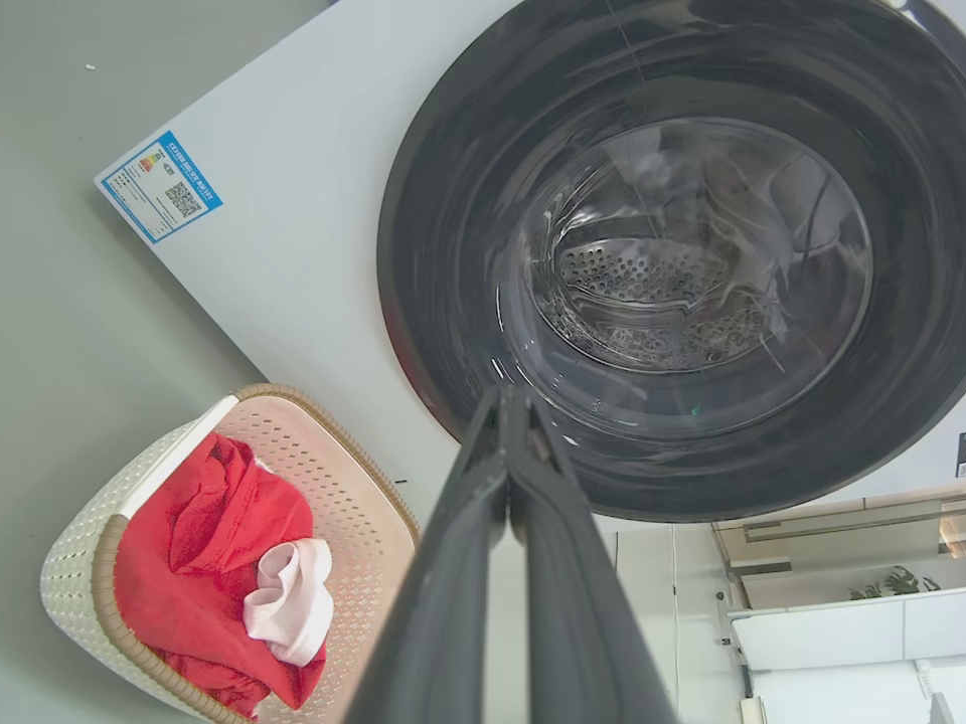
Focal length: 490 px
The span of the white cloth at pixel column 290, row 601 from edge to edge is 2.9 inches.
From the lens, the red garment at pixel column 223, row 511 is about 16.9 inches away.
